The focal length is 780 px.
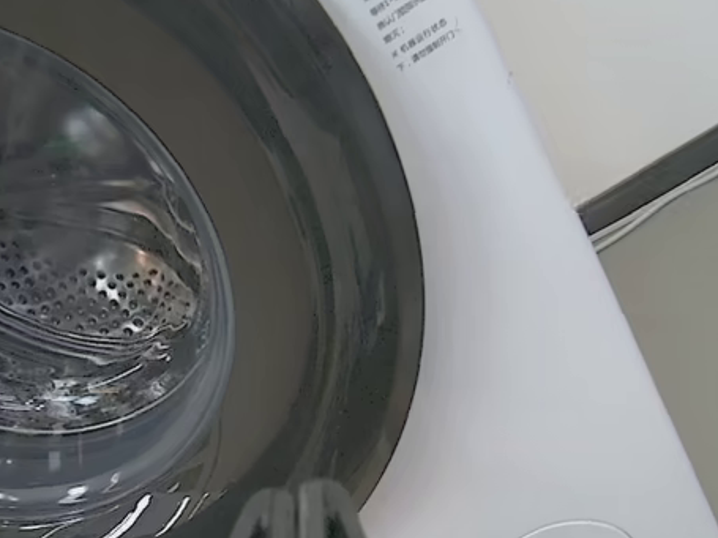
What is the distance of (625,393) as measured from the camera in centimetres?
47.8

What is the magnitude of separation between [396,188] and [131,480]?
9.16 inches

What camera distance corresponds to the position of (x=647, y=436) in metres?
0.495

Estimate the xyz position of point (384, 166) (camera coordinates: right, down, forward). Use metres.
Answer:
(0.011, -0.046, 0.371)

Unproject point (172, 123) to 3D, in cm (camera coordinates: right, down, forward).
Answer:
(-7.9, -6.1, 33.1)

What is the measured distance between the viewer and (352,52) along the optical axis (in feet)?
1.192

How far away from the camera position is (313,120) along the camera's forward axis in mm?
347

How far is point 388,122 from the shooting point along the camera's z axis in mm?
382

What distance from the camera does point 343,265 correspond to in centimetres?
37.8

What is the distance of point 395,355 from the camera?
41.8cm

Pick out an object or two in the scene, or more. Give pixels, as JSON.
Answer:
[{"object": "washing machine", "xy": [540, 360]}]

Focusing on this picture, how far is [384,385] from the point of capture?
1.391ft
